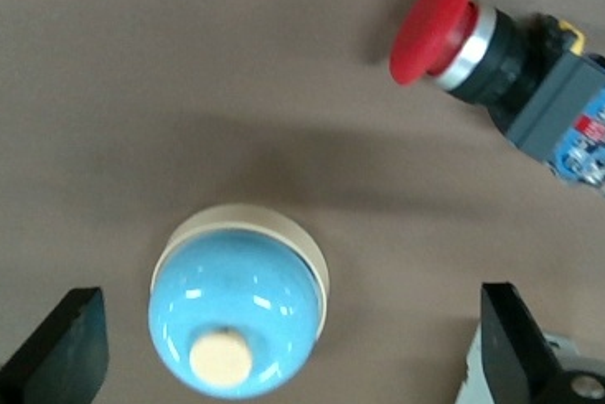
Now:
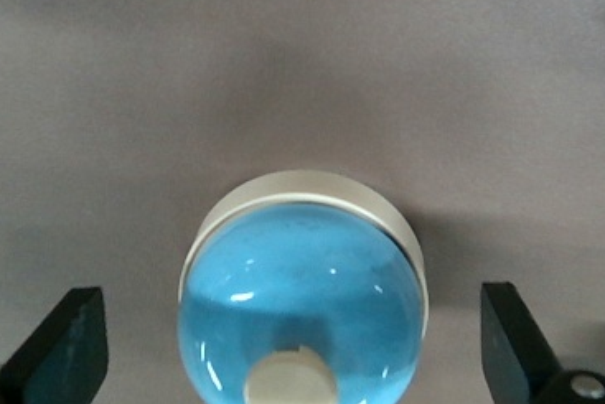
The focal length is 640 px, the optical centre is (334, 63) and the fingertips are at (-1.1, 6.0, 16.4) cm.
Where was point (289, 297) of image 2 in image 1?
[225, 296]
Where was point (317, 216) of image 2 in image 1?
[249, 241]
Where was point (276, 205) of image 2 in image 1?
[222, 230]
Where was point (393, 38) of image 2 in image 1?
[305, 116]
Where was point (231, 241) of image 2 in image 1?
[188, 255]
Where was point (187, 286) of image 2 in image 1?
[156, 283]
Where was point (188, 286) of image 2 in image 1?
[157, 283]
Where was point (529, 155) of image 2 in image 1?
[403, 196]
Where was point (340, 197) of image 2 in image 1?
[268, 227]
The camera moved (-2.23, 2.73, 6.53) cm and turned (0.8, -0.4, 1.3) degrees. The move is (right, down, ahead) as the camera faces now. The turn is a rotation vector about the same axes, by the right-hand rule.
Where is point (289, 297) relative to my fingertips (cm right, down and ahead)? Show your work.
In image 1: (225, 296)
Lens distortion: small
Without the rotation = (225, 296) rotated by (-0.8, 0.4, -1.3) degrees = (234, 308)
Disparity in x = 234 − 289 = -55 px
Pixels from centre = 234 − 334 = -100 px
Depth = (focal length × move right − pixels from centre × move ahead) / disparity = (640 × (-2.23) − (-100) × 6.53) / (-55) = (-1427.2 − (-653)) / (-55) = -774.2 / (-55) = 14.1 cm
Right of the camera = (x − centre x) × depth / focal length = (289 − 334) × 14.1 / 640 = -1.0 cm
Down from the camera = (y − centre y) × depth / focal length = (297 − 63) × 14.1 / 640 = 5.2 cm
From the fingertips = (right, down, depth) − fingertips = (-1.0, 5.2, 14.1) − (-1.1, 6.0, 16.4) = (0.1, -0.8, -2.3) cm
Between the fingers? maybe
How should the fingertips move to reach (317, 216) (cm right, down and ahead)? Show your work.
In image 1: (249, 241)
Lens distortion: small
Without the rotation = (249, 241) rotated by (-0.8, 0.4, -1.3) degrees = (257, 252)
Disparity in x = 257 − 317 = -60 px
Pixels from centre = 257 − 334 = -77 px
Depth = (focal length × move right − pixels from centre × move ahead) / disparity = (640 × (-2.23) − (-77) × 6.53) / (-60) = (-1427.2 − (-502.81)) / (-60) = -924.39 / (-60) = 15.4 cm
Right of the camera = (x − centre x) × depth / focal length = (317 − 334) × 15.4 / 640 = -0.4 cm
Down from the camera = (y − centre y) × depth / focal length = (216 − 63) × 15.4 / 640 = 3.7 cm
From the fingertips = (right, down, depth) − fingertips = (-0.4, 3.7, 15.4) − (-1.1, 6.0, 16.4) = (0.7, -2.3, -1.0) cm
Between the fingers? no
